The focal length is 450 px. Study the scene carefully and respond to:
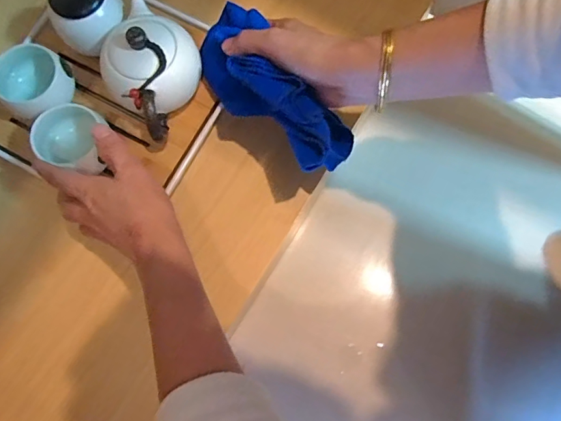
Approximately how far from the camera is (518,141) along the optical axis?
529 millimetres

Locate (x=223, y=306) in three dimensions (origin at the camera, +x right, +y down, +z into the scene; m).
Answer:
(-0.050, 0.085, 0.390)

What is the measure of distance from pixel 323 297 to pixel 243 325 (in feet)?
0.31

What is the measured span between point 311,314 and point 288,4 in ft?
1.25

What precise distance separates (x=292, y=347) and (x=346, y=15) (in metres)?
0.39

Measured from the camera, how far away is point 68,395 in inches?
14.86

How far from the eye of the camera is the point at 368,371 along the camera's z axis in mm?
476

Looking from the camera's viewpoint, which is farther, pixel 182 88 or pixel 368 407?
pixel 368 407

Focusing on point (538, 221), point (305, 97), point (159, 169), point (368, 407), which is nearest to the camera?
point (305, 97)

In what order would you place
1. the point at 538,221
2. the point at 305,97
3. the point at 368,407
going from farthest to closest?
1. the point at 538,221
2. the point at 368,407
3. the point at 305,97

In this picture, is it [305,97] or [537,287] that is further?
[537,287]

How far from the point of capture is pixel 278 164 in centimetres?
42.5

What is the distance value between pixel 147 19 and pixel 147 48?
33 millimetres

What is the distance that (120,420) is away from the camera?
1.234ft

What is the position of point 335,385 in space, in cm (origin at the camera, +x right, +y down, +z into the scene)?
(5.8, 18.4, 46.3)

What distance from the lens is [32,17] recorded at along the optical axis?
0.48m

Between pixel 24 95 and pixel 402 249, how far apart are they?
40.9cm

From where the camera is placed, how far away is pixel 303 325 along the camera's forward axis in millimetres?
480

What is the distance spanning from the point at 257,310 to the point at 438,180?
0.836ft

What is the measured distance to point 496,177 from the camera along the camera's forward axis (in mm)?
525

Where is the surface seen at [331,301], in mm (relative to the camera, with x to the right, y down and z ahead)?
(56, 101, 492)

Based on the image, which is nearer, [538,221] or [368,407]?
[368,407]

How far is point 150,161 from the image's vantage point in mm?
398
